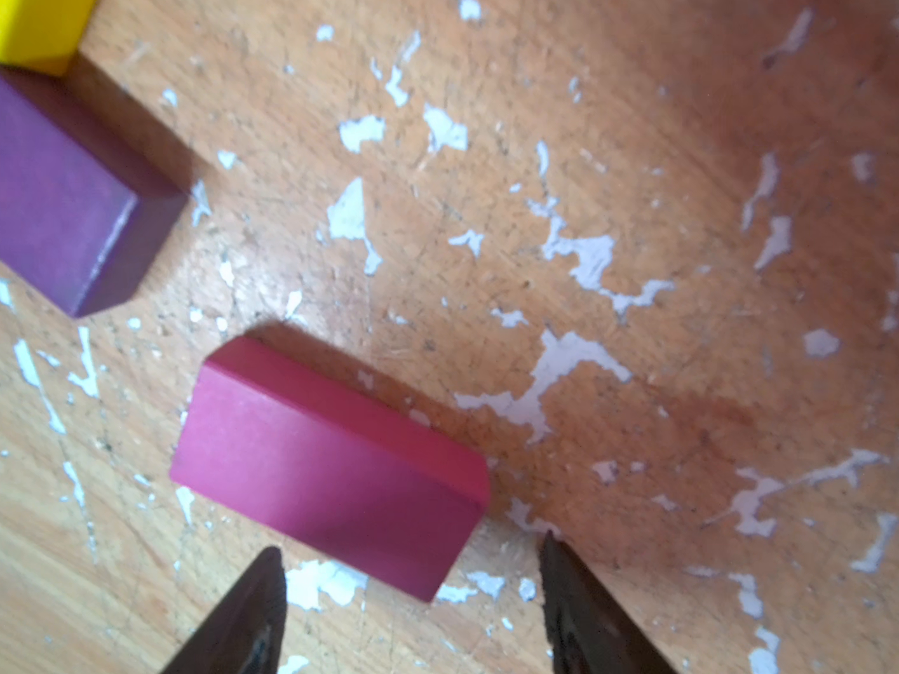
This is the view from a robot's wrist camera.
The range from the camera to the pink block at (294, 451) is 84 millimetres.
